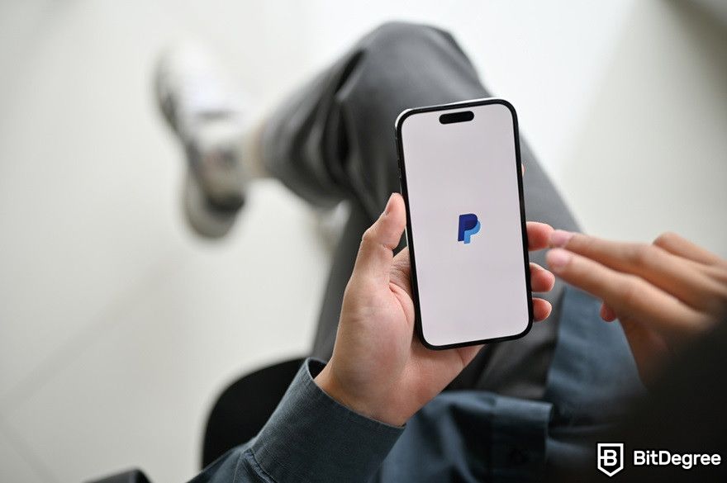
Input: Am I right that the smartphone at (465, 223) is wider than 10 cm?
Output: Nope.
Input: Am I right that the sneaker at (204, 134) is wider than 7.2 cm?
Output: Yep.
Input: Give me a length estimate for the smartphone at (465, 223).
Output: It's about 14.2 cm long.
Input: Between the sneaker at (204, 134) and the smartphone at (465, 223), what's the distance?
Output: Around 82.2 cm.
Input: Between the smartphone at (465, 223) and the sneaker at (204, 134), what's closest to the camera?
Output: The smartphone.
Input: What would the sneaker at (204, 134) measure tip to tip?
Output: Approximately 26.6 cm.
